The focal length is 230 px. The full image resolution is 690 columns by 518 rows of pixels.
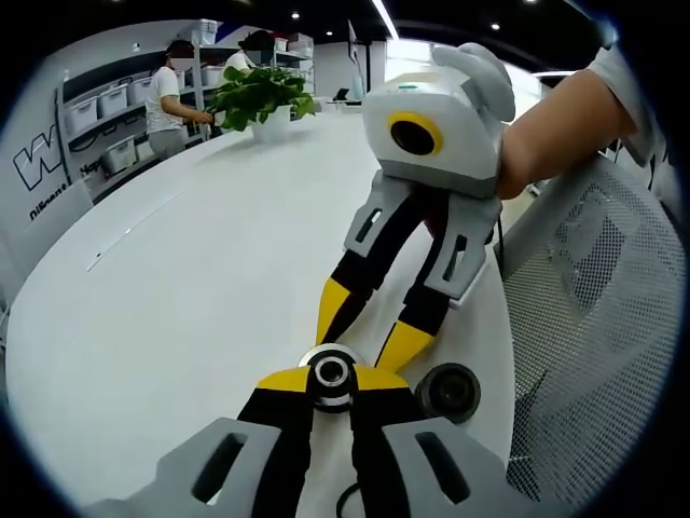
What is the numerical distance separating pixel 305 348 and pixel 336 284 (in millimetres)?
54

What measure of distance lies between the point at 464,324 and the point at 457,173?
0.412 ft

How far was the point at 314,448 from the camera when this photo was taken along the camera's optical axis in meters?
0.102

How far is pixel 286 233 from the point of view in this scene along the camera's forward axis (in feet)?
0.857

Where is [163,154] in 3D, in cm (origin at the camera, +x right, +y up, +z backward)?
(-177.3, 107.3, -155.8)

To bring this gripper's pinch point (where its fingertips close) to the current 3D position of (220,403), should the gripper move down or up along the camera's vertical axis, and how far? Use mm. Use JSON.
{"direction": "down", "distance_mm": 37}

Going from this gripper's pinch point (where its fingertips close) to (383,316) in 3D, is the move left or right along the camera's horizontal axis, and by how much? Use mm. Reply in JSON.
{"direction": "right", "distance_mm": 29}

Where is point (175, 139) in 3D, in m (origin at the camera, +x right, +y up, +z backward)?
(-1.724, 1.274, -1.634)

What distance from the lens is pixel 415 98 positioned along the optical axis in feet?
0.253

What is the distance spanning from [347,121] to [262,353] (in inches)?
48.11

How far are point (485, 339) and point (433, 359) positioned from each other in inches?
2.09

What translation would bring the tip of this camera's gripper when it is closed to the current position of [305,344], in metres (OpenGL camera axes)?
(-0.030, -0.001, -0.043)

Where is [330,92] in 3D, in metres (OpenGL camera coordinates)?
(-0.246, 3.650, -3.899)

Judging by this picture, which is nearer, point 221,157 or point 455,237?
point 455,237

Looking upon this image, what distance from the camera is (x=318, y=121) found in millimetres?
1060

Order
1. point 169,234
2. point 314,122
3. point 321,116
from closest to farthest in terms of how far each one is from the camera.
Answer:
point 169,234, point 314,122, point 321,116

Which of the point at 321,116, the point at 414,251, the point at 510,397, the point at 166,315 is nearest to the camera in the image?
the point at 510,397

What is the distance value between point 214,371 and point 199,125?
2.739 metres

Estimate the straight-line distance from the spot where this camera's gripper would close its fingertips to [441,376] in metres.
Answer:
0.059

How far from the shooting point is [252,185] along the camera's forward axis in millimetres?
384

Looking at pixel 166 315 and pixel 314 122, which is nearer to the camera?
pixel 166 315

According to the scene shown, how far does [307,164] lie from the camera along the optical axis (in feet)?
1.497

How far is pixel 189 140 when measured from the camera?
174.5 cm

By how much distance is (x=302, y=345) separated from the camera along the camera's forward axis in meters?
0.158

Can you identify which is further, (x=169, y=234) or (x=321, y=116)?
(x=321, y=116)

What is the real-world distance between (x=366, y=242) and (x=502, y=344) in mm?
146

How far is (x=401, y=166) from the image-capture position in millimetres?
126
